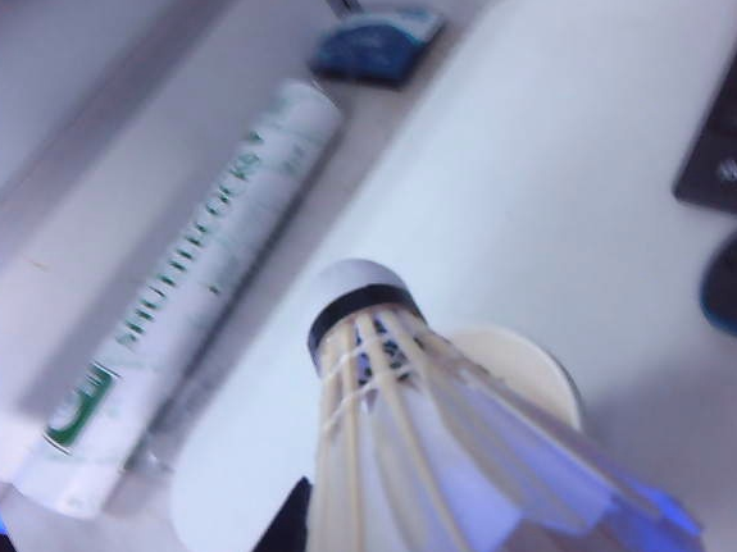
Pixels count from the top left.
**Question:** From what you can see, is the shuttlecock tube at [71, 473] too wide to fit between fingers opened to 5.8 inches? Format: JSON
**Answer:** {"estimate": false}

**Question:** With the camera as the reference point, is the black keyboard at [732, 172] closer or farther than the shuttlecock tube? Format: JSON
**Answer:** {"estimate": "closer"}

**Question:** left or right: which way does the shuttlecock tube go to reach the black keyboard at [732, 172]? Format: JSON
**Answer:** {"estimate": "right"}

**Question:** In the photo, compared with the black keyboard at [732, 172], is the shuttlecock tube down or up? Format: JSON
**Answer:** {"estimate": "down"}

